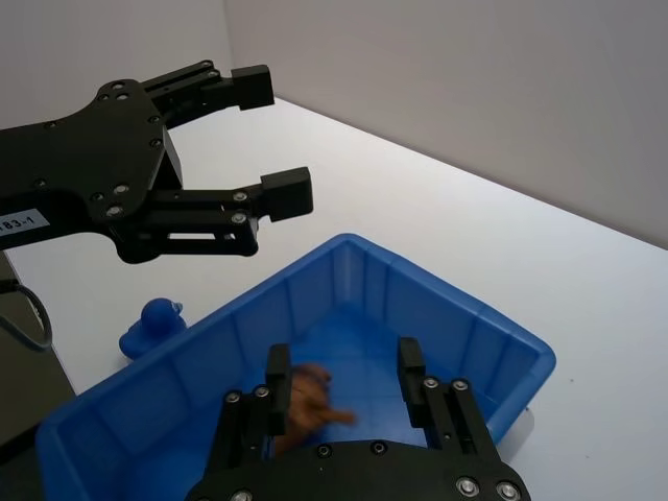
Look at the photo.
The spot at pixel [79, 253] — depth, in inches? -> 17.4 inches from the camera.
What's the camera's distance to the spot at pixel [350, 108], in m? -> I'd say 0.648 metres.
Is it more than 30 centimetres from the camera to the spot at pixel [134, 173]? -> no
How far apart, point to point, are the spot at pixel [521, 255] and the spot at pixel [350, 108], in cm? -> Around 36.6 centimetres.
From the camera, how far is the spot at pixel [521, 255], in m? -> Its depth is about 0.414 metres.
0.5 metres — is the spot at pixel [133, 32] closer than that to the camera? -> no
